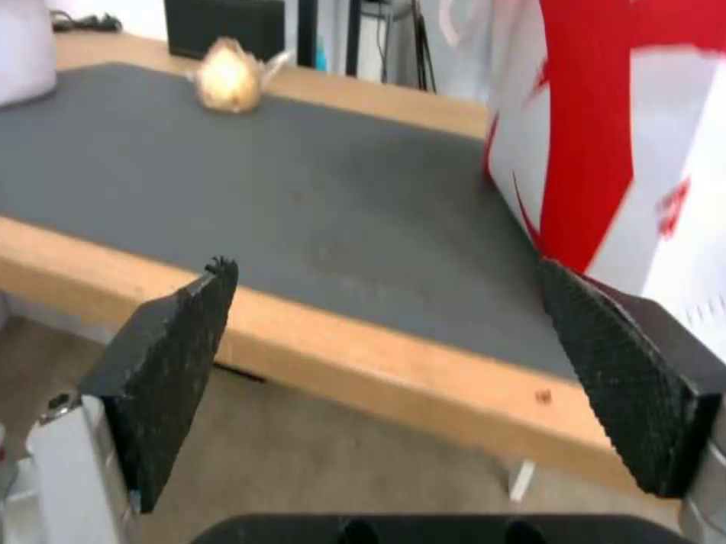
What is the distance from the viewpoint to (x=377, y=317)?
0.849ft

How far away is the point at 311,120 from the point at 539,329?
383 millimetres

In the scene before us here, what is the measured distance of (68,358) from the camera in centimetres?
125.8

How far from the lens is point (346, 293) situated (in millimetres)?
272

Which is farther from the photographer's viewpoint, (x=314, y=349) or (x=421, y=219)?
(x=421, y=219)

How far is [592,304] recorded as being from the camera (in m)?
0.099

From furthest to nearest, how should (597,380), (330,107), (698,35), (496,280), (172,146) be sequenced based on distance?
(330,107) → (172,146) → (496,280) → (698,35) → (597,380)

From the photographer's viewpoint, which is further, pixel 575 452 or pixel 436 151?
pixel 436 151

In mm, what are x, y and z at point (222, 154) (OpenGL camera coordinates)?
(-156, 99, -411)

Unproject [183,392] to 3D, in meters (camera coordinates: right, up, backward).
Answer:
(-0.045, -0.023, -0.093)

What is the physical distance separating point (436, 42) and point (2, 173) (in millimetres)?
2872

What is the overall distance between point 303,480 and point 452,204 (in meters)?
0.851

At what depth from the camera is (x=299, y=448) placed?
3.584 ft

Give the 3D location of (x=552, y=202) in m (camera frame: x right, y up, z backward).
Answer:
(0.133, 0.037, -0.258)

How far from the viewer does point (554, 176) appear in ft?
0.826

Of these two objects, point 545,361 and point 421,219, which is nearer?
point 545,361

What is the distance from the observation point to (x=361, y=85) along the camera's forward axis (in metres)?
0.729

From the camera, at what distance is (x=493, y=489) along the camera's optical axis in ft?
3.476

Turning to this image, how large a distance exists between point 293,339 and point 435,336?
3.75 inches

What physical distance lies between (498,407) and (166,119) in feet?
1.519

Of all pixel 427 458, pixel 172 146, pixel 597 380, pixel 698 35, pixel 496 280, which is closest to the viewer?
pixel 597 380

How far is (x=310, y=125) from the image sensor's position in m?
0.511

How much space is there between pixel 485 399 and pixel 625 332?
0.478 feet
